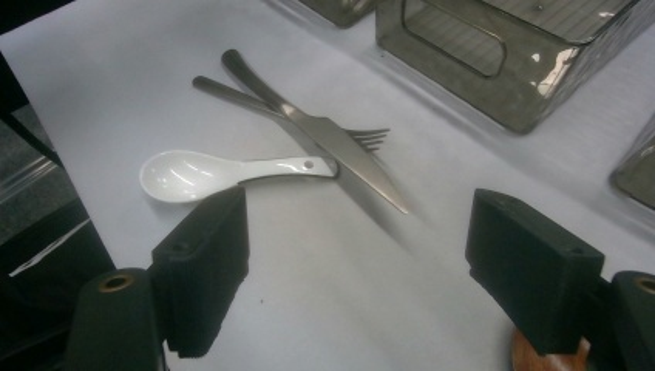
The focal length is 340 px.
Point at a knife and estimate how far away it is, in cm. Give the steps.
Position in the image: (322, 129)
Endpoints: (311, 137), (327, 118)
Size in pixels = √((327 − 311)² + (137 − 118)²) = 25 px
Real size ≈ 1.8 cm
Depth = focal length × real size ÷ size in pixels = 340 × 1.8 ÷ 25 = 24.5 cm
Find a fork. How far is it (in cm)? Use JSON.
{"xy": [369, 138], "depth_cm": 24.7}
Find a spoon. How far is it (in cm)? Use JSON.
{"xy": [183, 175], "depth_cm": 23.4}
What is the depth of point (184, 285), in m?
0.07
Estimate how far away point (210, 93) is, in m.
0.29
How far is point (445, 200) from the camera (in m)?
0.22
